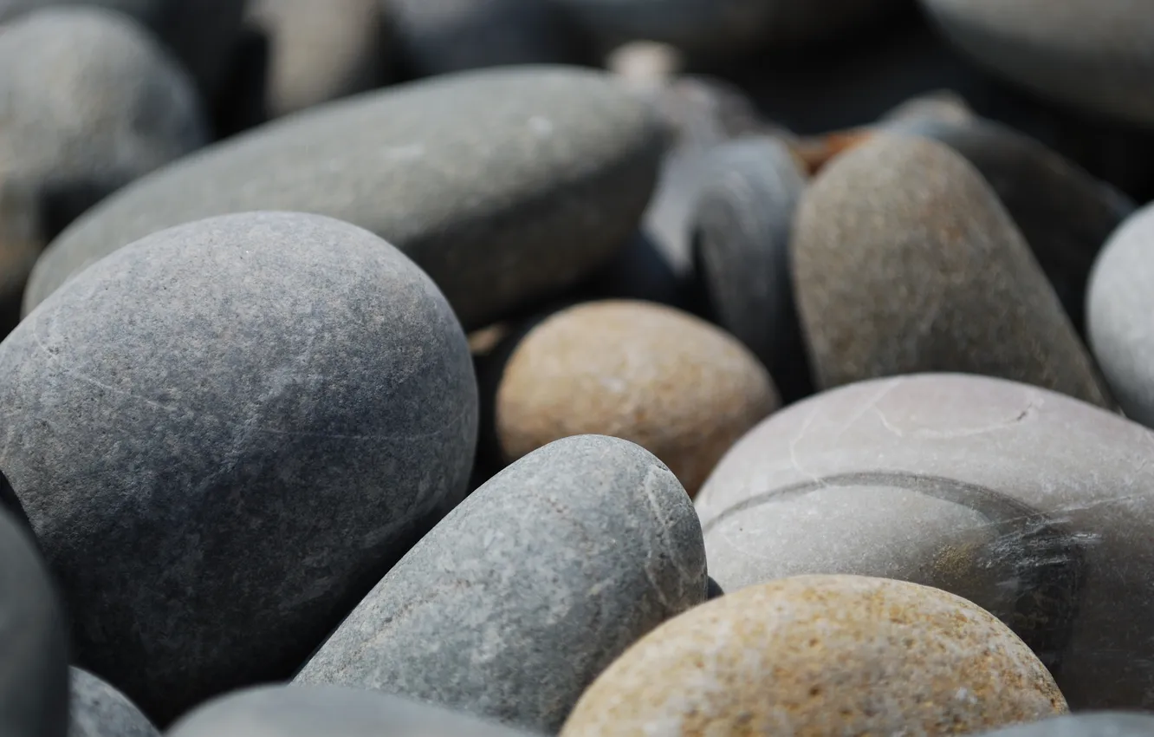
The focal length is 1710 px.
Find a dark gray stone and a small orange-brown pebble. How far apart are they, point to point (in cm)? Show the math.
Dark gray stone: pixel (426, 183), depth ≈ 32.6 cm
Small orange-brown pebble: pixel (632, 386), depth ≈ 31.5 cm
Difference across the image ≈ 5.5 cm
Depth difference = 32.6 − 31.5 = 1.1 cm
Total distance = √(difference across the image² + depth difference²) = √(5.5² + 1.1²) = 5.6 cm
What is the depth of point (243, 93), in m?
0.44
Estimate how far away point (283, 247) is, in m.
0.27
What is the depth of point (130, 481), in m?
0.25
